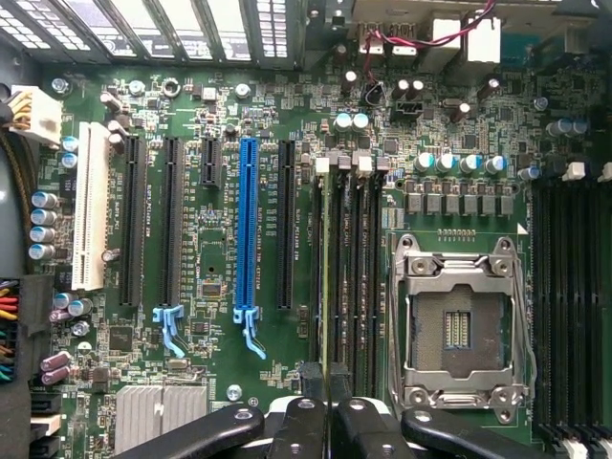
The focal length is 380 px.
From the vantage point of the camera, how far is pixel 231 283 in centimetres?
20.8

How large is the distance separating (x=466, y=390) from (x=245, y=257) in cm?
14.1

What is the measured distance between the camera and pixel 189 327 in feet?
0.68

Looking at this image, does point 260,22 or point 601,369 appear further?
point 601,369

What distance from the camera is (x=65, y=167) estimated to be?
0.674 ft

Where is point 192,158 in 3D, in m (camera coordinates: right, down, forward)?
(-0.063, -0.042, 0.210)

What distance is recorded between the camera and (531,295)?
0.21 metres

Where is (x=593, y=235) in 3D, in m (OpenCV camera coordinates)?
(0.167, 0.001, 0.215)

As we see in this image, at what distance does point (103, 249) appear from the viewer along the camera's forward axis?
0.664ft

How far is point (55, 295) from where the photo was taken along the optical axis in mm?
198

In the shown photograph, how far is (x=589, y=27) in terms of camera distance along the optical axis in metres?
0.20

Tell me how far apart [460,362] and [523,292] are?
0.179 feet

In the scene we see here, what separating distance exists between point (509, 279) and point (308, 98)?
15.2 centimetres

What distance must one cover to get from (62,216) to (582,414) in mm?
309

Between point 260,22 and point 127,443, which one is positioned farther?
point 127,443

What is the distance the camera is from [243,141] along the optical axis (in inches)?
7.98

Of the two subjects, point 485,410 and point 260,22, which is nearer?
point 260,22
